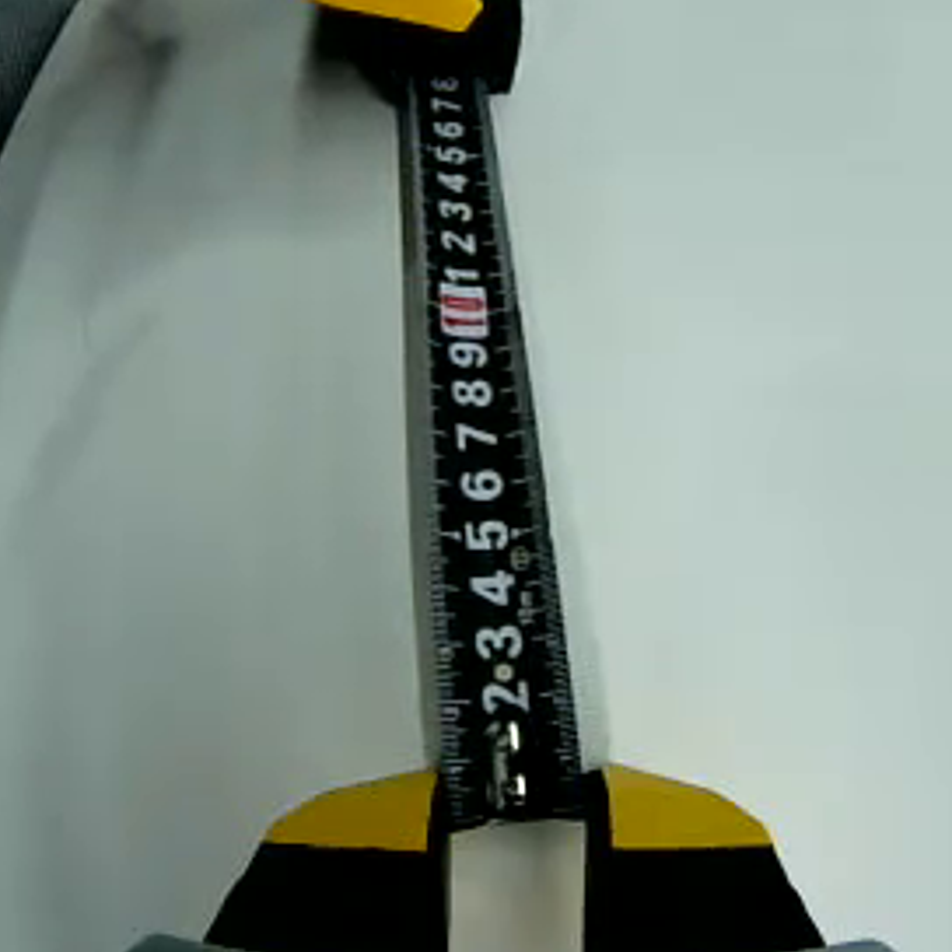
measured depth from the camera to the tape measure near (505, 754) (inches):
4.2
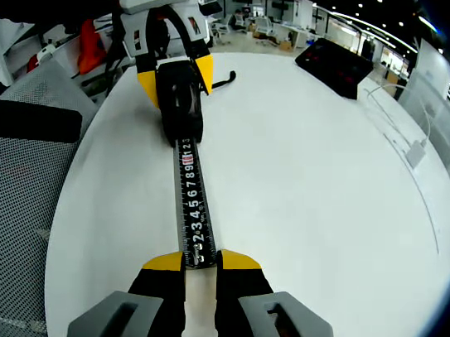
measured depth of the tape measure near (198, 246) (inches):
4.6
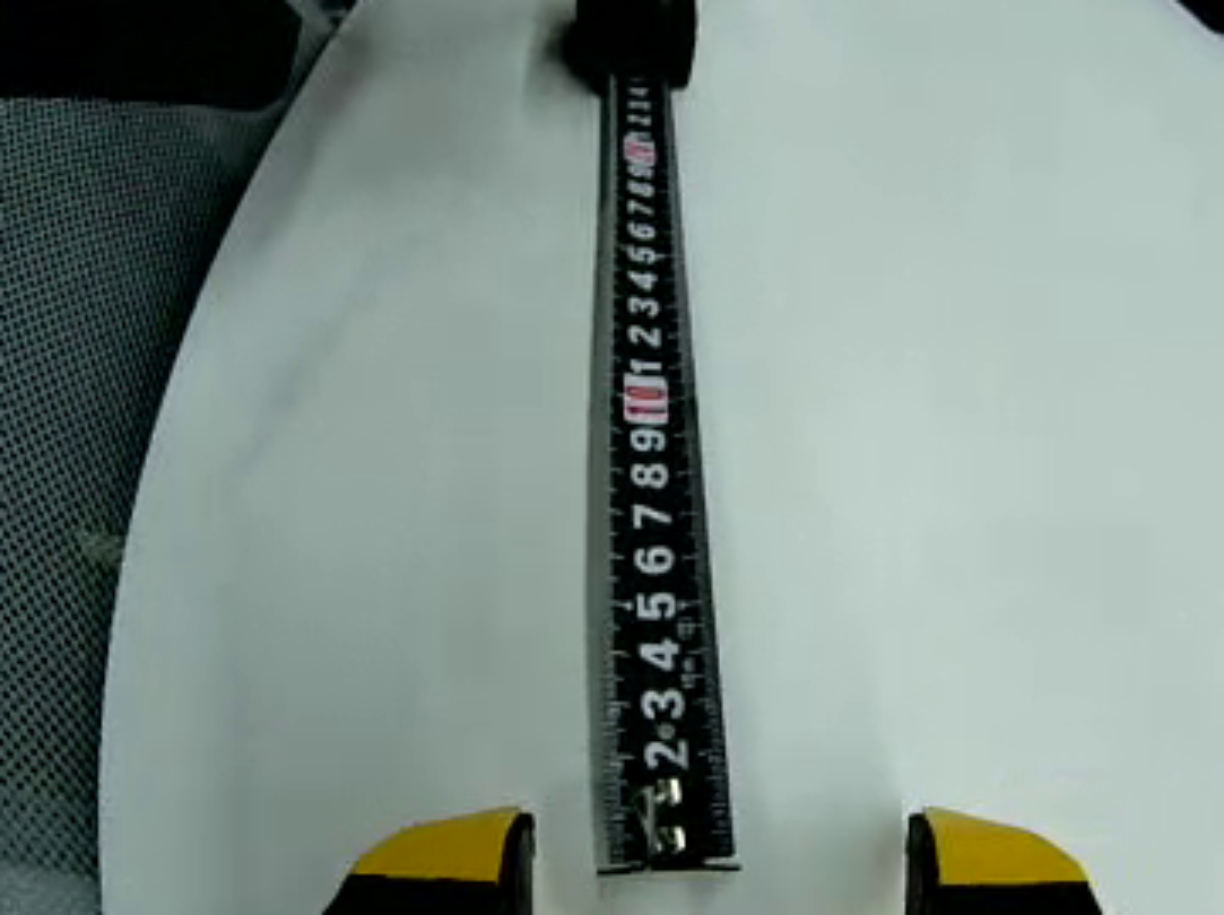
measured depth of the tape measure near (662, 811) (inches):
4.9
